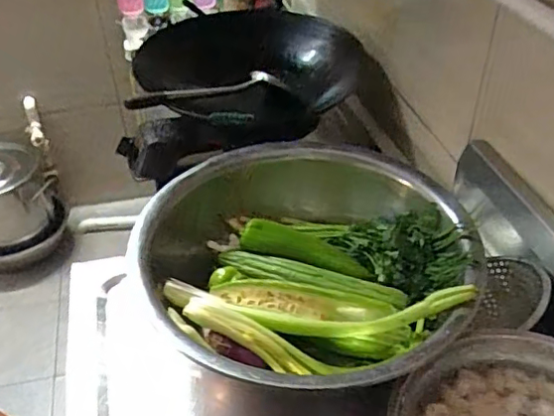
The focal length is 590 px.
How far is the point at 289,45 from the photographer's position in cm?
144.6

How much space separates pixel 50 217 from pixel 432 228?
5.845 feet

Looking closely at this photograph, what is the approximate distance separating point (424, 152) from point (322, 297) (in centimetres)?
60.1

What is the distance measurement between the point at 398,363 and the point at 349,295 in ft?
0.573

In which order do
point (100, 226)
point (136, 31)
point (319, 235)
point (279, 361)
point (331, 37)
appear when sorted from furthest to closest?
point (100, 226)
point (136, 31)
point (331, 37)
point (319, 235)
point (279, 361)

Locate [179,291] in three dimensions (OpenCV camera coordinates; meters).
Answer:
(-0.117, 0.101, 0.709)

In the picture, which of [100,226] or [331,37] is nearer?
[331,37]

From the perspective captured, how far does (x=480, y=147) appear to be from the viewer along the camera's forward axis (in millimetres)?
951

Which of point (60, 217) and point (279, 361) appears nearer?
point (279, 361)

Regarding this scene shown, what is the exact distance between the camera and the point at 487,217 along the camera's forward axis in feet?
3.054

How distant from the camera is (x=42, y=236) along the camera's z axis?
2164 millimetres

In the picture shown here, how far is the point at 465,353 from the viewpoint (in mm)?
665

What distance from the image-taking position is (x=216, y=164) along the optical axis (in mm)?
884

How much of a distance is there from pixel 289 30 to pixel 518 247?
811 millimetres

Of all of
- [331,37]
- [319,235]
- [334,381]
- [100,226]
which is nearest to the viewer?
[334,381]

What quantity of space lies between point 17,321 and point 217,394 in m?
1.570

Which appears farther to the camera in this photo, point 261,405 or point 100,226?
point 100,226

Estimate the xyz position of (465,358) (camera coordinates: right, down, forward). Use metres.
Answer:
(0.220, 0.176, 0.665)

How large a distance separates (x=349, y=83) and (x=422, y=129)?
19.1 centimetres

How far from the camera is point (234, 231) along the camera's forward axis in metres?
0.871

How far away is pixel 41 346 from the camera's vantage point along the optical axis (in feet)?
6.613

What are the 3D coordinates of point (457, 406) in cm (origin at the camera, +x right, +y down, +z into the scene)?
(19.8, 21.7, 62.1)

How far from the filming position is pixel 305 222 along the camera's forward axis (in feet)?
2.892
